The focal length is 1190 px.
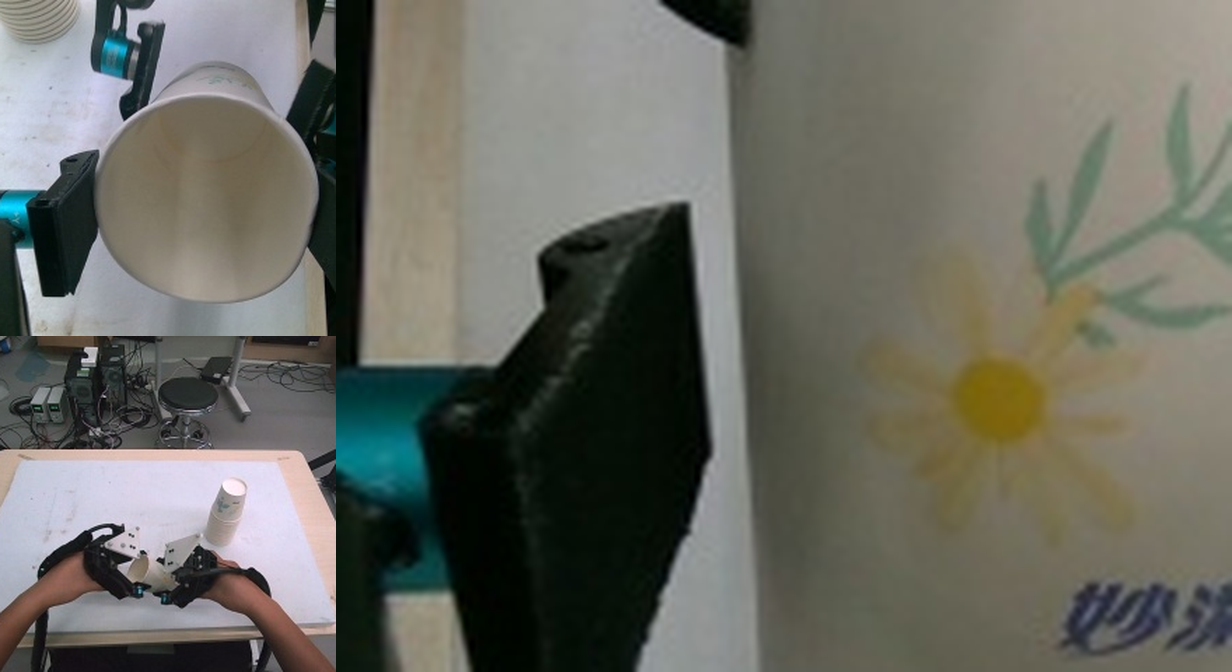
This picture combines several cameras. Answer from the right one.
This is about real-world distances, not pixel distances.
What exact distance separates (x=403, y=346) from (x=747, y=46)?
0.125 m

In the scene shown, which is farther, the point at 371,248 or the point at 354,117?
the point at 354,117

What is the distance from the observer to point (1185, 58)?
0.192ft

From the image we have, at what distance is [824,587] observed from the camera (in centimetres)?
8.0

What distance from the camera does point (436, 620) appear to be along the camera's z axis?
175 millimetres

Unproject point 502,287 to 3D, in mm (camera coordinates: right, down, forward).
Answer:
(-43, -8, 193)

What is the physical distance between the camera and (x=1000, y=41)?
6.0 cm

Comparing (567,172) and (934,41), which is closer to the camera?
(934,41)

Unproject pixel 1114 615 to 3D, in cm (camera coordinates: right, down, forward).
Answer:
(2.1, 1.7, 7.2)

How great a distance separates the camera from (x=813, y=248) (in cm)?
7.1

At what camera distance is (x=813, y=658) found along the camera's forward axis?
0.084 meters

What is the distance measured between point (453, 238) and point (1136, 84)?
153 mm

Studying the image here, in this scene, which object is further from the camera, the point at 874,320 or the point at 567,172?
the point at 567,172

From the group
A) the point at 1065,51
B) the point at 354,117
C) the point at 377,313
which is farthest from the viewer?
the point at 354,117

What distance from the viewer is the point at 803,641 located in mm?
85

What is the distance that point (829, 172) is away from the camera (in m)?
0.068

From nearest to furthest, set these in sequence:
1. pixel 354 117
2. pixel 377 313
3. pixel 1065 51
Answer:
pixel 1065 51, pixel 377 313, pixel 354 117

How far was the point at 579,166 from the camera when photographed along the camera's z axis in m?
0.201

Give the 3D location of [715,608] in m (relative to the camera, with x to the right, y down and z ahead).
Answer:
(-0.009, 0.040, 0.177)

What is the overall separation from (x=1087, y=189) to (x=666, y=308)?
0.037 metres

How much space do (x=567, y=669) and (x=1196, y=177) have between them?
46 mm

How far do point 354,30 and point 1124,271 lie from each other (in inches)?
10.86
